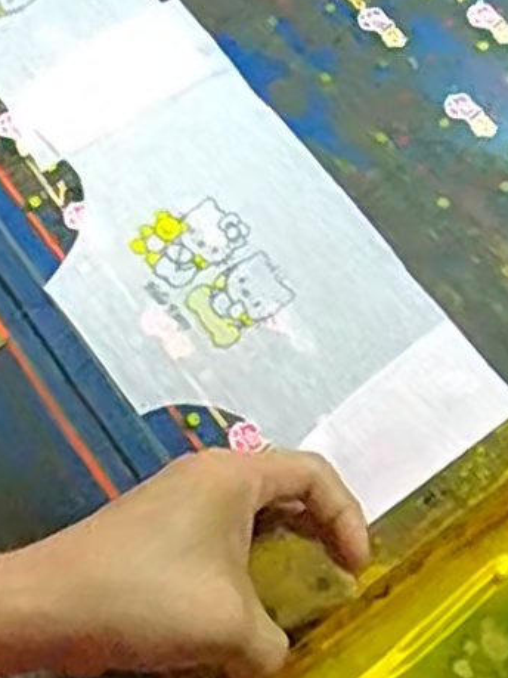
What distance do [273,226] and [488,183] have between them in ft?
0.38

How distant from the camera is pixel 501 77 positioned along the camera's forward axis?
1.832 ft

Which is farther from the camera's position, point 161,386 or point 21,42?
point 21,42

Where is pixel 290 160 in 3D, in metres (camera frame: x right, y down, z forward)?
(0.020, -0.098, 0.550)

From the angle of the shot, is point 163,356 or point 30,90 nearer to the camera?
point 163,356

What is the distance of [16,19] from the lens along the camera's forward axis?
0.60 meters

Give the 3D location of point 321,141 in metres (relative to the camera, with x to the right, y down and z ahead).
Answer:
(0.037, -0.109, 0.553)

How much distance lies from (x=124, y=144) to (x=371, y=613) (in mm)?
276

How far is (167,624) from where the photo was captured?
0.37 metres

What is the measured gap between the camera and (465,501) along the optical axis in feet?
1.44

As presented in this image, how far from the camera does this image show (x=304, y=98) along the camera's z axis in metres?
0.56

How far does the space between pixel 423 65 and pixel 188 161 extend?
14.6 cm

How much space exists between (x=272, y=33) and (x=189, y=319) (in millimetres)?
178

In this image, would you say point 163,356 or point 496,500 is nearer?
point 496,500

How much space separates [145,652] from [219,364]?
0.17 meters

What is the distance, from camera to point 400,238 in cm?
53.1

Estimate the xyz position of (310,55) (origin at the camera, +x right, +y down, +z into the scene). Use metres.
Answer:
(0.032, -0.162, 0.568)

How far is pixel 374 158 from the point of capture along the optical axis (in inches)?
21.57

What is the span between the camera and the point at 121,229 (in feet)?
1.77

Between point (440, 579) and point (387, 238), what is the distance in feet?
0.56

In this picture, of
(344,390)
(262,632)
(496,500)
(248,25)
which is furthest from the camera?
(248,25)

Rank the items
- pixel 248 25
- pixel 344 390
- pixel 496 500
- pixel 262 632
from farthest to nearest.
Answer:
pixel 248 25 → pixel 344 390 → pixel 496 500 → pixel 262 632

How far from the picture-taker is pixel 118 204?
0.55 m
